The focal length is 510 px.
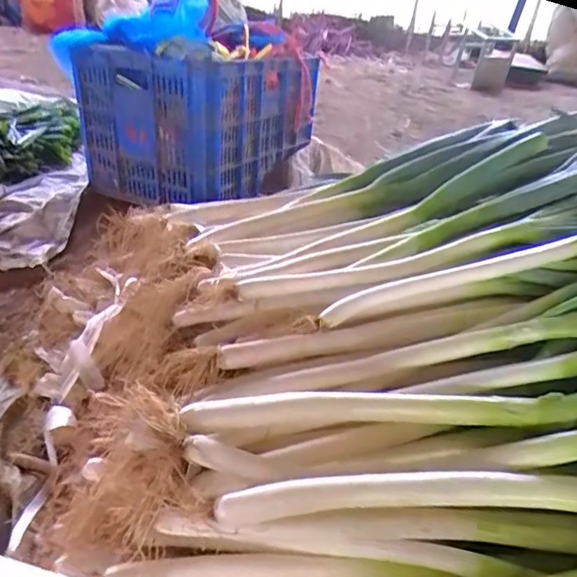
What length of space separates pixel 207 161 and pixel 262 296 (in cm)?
64.7

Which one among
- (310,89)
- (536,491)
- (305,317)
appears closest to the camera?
(536,491)

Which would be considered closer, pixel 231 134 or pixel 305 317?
pixel 305 317

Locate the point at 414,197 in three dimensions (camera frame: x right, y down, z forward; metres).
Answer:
(0.205, -0.149, 0.835)

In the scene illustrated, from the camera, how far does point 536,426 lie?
1.550ft

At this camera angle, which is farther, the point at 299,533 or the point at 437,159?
the point at 437,159

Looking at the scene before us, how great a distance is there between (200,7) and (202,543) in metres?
1.123

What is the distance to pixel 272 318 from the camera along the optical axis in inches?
22.31

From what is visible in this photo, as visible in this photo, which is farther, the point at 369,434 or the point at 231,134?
the point at 231,134

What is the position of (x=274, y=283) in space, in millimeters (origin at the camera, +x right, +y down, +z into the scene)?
(-16, -6, 582)

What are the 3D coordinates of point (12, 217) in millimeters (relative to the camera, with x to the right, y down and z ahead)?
(-624, -161, 1160)

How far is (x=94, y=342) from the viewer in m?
0.691

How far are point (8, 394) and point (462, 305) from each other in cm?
62.0

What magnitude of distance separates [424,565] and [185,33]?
43.33 inches

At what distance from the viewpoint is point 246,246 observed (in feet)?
2.352

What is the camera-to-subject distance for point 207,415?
0.467 metres

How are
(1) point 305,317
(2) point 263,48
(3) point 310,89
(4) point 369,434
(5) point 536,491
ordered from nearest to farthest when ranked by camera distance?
(5) point 536,491, (4) point 369,434, (1) point 305,317, (2) point 263,48, (3) point 310,89

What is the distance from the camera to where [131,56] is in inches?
41.91

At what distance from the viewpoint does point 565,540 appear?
1.421 ft

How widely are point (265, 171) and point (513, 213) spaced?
0.828m

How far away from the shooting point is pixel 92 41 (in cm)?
114.7

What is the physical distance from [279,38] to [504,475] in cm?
115.9

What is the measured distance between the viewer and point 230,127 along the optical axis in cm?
115.5
